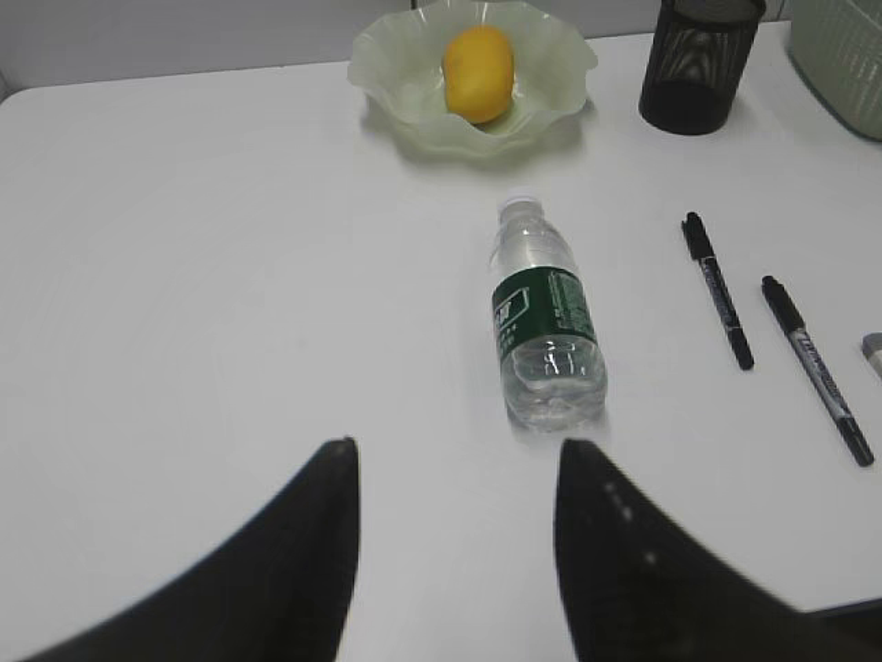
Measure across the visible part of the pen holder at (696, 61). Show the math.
Real span ≈ 7.6 cm
Opposite edges: (651, 52), (742, 72)
Span in pixels = √((742 − 651)² + (72 − 52)²) = 93 px
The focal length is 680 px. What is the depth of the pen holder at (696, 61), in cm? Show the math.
Depth = focal length × real span ÷ span in pixels = 680 × 7.6 ÷ 93 = 55.6 cm
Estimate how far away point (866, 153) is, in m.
0.581
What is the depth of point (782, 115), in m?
0.618
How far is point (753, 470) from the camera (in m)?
0.387
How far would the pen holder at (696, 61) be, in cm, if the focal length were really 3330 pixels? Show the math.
Depth = focal length × real span ÷ span in pixels = 3330 × 7.6 ÷ 93 = 272.1 cm
